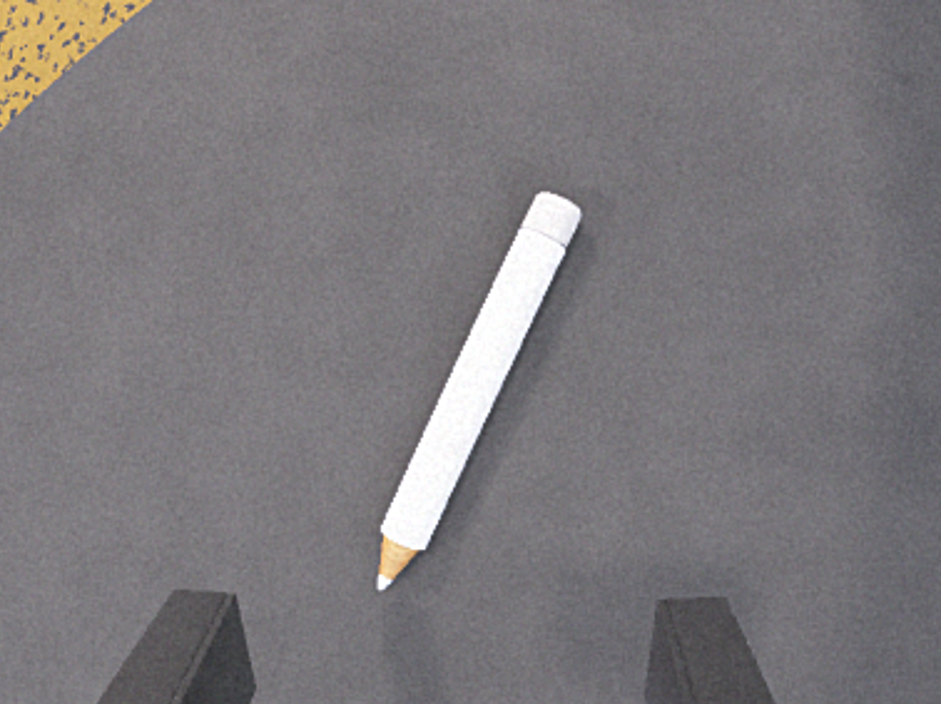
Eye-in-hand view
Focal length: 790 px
(1) How far does the marker located at 476,381 sit from the gripper fingertips (mm)? A rough figure will do. Digits only.
Solution: 104
(2) Compute the depth of point 897,23 in camera coordinates. Measure in mm. A rough figure will do. Digits only.
Solution: 211
(3) Side offset from my fingertips to point 897,23 (mm)? A rough figure will do.
Solution: right: 137
